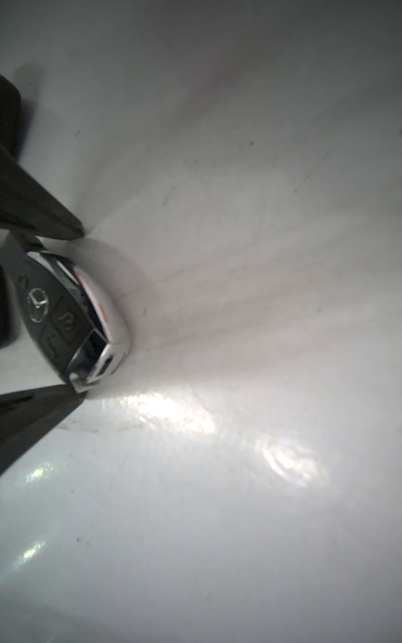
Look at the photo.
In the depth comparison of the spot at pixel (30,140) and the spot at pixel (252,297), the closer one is the spot at pixel (252,297).
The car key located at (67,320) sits seven centimetres from the camera.
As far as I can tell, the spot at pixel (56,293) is eight centimetres from the camera.
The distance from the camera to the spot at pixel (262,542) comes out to six centimetres.
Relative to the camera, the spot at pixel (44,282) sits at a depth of eight centimetres.
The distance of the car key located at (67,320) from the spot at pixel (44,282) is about two centimetres.
